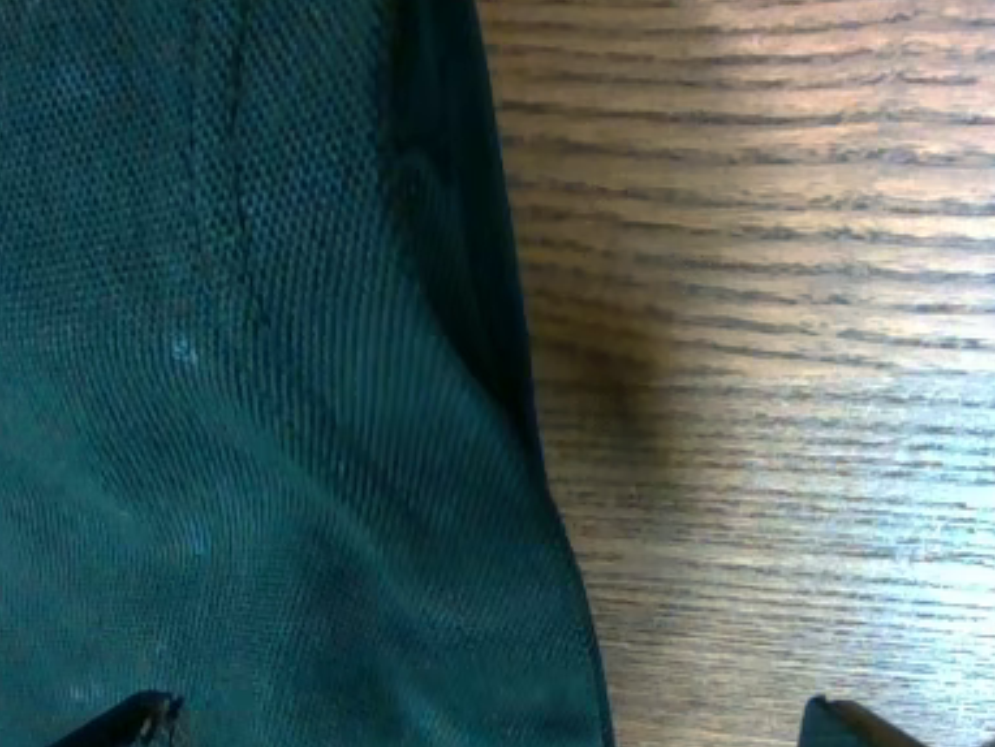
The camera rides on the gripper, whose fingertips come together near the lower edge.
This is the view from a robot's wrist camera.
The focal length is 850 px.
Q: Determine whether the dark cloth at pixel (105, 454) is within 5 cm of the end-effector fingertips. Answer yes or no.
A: No
